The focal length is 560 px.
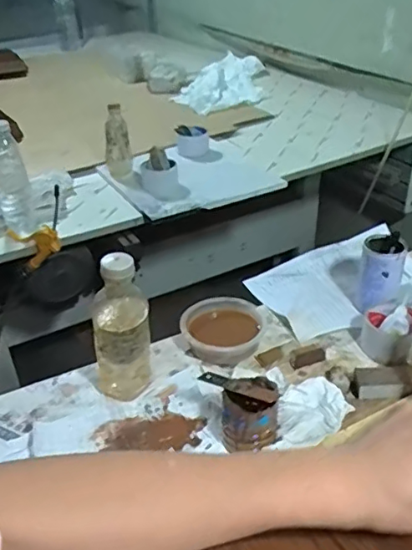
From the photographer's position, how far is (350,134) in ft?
5.127

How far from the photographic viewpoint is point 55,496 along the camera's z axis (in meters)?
0.306

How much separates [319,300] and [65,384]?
0.427 meters

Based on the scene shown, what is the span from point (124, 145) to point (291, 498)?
1.095 metres

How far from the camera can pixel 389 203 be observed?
5.602 ft

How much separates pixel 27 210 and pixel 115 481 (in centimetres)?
93.2

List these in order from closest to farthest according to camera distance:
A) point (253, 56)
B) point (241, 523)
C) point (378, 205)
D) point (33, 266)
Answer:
1. point (241, 523)
2. point (33, 266)
3. point (378, 205)
4. point (253, 56)

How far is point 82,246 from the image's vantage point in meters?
1.177

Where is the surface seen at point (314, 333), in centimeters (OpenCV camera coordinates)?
(17.0, 9.2, 87.7)

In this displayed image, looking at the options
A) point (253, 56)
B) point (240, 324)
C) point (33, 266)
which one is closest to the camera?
point (240, 324)

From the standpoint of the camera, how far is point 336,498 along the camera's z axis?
0.337 metres

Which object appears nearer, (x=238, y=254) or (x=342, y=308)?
(x=342, y=308)

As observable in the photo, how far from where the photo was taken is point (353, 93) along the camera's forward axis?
186.5 cm

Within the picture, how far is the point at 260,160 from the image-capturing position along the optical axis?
1.453 meters

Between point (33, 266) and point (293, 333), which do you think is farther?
point (33, 266)

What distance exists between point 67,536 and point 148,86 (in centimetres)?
180.3

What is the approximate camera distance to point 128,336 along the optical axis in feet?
2.335

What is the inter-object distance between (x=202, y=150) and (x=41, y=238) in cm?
53.5

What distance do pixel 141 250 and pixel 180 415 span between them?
1000 millimetres

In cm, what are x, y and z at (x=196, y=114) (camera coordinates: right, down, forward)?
(-2.8, -49.4, 175.4)

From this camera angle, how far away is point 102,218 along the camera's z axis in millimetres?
1233

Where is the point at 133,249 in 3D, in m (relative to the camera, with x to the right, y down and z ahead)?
(-0.211, -0.074, 1.638)

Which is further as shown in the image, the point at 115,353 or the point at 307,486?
the point at 115,353
